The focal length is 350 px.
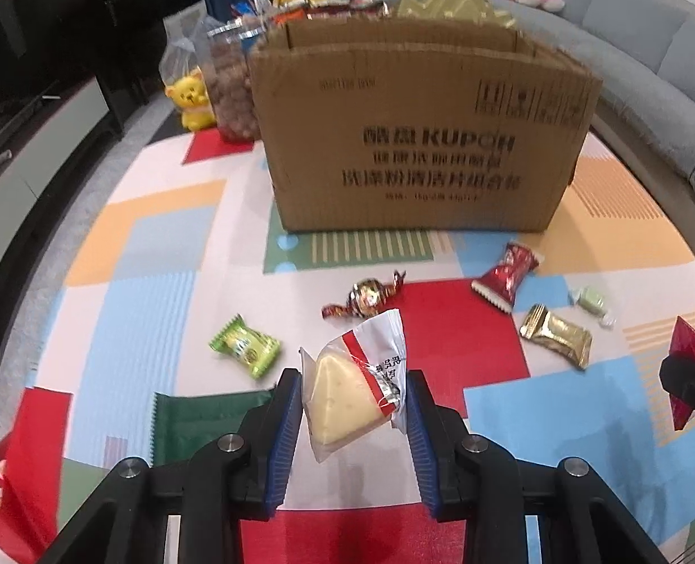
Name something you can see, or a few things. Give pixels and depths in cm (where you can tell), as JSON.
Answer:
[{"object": "black cabinet", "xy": [36, 39]}, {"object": "clear-wrapped yellow wedge snack", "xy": [348, 395]}, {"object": "tabletop", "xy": [159, 269], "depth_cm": 27.8}]

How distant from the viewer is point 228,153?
38.3cm

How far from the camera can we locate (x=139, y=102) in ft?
5.456

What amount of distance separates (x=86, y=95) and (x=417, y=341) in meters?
1.705

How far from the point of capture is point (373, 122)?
0.200 metres

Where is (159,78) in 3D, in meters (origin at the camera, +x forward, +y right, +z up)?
(1.800, -1.280, 1.395)

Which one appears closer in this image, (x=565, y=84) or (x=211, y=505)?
(x=211, y=505)

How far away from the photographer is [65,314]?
0.839 ft

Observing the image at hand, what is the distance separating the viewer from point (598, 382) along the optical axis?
191mm

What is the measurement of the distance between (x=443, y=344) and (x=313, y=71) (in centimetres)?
18.9

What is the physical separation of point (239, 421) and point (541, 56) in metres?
0.371

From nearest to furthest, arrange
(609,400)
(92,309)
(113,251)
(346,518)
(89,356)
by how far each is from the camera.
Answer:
(346,518), (609,400), (89,356), (92,309), (113,251)

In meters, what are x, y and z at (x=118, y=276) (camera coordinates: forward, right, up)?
(0.278, -0.218, 0.007)

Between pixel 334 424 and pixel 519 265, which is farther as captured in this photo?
pixel 519 265

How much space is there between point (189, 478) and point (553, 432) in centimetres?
20.9

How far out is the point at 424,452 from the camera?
0.078 m

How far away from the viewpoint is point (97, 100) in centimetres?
113.1

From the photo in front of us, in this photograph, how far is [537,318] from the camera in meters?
0.217
